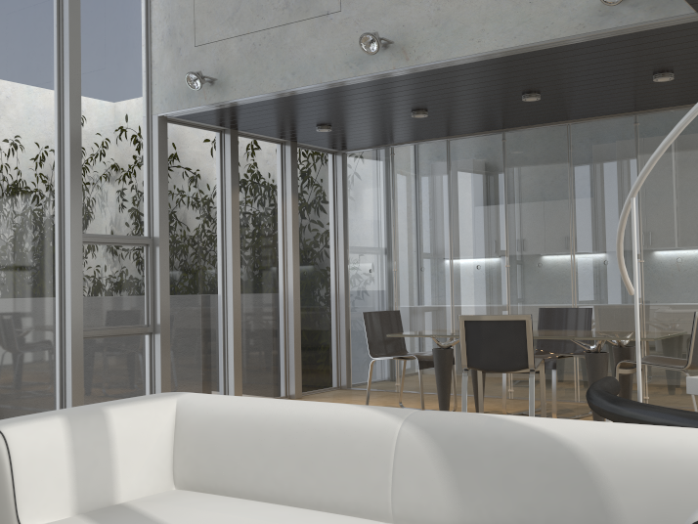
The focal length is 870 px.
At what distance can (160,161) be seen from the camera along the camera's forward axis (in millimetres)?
7633

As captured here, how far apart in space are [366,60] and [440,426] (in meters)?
4.07

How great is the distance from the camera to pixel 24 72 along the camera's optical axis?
6692mm

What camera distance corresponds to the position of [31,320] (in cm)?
667

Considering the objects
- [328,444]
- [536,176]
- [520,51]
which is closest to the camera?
[328,444]

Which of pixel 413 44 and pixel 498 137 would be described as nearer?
pixel 413 44

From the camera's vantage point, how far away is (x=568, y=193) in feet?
27.3

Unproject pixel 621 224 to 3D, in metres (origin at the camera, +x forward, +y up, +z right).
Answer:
(3.54, 0.15, 1.12)

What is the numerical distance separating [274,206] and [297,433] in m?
6.07

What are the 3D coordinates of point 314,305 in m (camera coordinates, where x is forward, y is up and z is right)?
(9.54, -0.48, -0.38)

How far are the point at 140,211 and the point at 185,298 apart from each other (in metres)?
0.92

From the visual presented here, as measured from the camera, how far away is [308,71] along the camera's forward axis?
6654 millimetres

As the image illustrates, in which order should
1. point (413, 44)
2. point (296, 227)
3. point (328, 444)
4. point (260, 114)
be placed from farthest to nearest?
point (296, 227) > point (260, 114) > point (413, 44) > point (328, 444)

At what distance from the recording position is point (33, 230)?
671 cm

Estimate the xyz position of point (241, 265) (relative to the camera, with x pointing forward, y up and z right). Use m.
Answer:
(8.61, -0.03, -1.06)

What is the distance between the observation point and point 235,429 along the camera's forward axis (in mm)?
3280

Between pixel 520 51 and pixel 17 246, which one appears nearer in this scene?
pixel 520 51

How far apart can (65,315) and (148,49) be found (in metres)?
2.48

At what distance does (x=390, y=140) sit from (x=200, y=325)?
2.82m

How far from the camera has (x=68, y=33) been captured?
6.90 metres

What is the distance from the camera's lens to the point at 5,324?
6495 mm

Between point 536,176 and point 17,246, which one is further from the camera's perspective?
point 536,176

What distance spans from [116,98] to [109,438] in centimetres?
477
